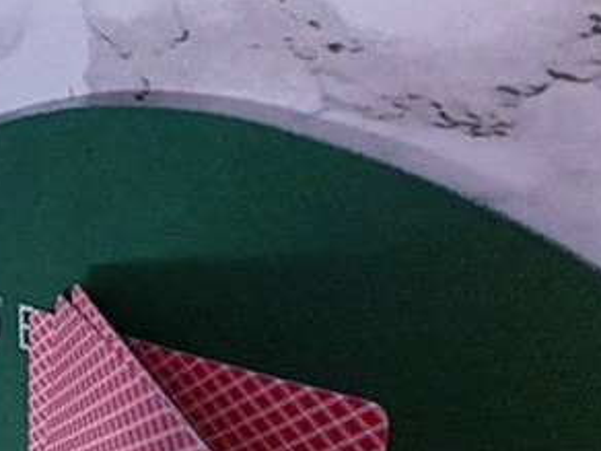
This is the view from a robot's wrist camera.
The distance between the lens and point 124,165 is 5.1 in.
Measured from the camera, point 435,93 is 3.8 in away.
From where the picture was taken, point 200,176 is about 4.7 in away.
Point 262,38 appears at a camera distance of 4.5 in.
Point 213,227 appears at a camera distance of 4.6 in.
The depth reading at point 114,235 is 5.2 in.
